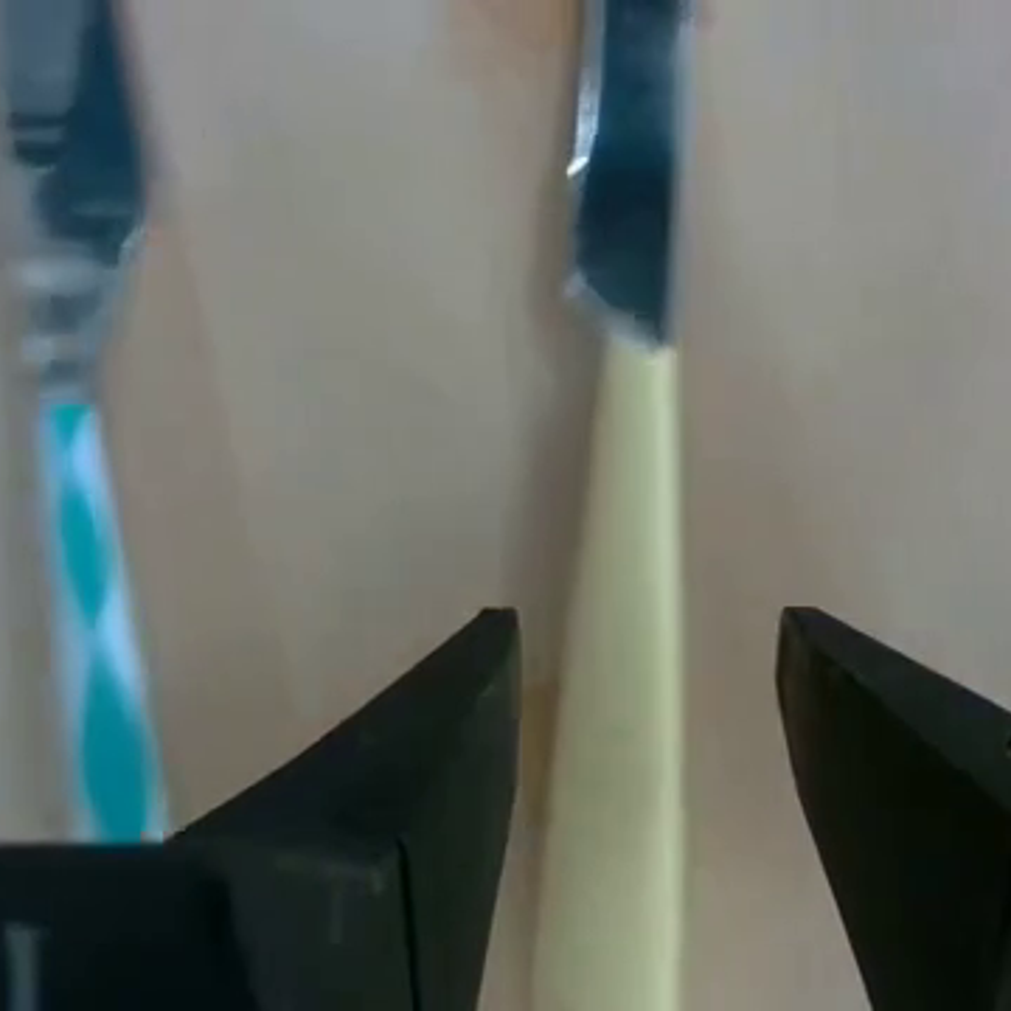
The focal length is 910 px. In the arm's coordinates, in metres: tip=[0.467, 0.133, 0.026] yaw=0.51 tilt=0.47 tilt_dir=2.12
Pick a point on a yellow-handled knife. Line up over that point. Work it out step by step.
Yellow-handled knife: pixel (633, 534)
Spot straight below the gripper: (659, 642)
Offset right in the image ≈ -0.004 m
Offset up in the image ≈ 0.015 m
Image right, in the arm's axes = (cos(yaw), sin(yaw)) = (cos(0.51), sin(0.51)) = (0.873, 0.488)
Image up, in the arm's axes = (-sin(yaw), cos(yaw)) = (-0.488, 0.873)
Move = offset right * image right + offset up * image up = -0.004 * (0.873, 0.488) + 0.015 * (-0.488, 0.873) = (-0.011, 0.011) m
New position = tip + move = (0.467, 0.133) + (-0.011, 0.011) = (0.456, 0.144) m
Distance to move = sqrt((-0.011)^2 + 0.011^2) = 0.016 m
Lined up to begin with (within 0.02 m)? 0.016 < 0.02, so yes
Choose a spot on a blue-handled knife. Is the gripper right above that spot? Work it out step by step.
Blue-handled knife: pixel (94, 608)
Spot straight below the gripper: (659, 642)
Offset right in the image ≈ -0.079 m
Offset up in the image ≈ 0.004 m
Image right, in the arm's axes = (cos(yaw), sin(yaw)) = (cos(0.51), sin(0.51)) = (0.873, 0.488)
Image up, in the arm's axes = (-sin(yaw), cos(yaw)) = (-0.488, 0.873)
Move = offset right * image right + offset up * image up = -0.079 * (0.873, 0.488) + 0.004 * (-0.488, 0.873) = (-0.071, -0.035) m
New position = tip + move = (0.467, 0.133) + (-0.071, -0.035) = (0.396, 0.098) m
Distance to move = sqrt((-0.071)^2 + (-0.035)^2) = 0.079 m
Lined up (within 0.02 m)? 0.079 >= 0.02, so no
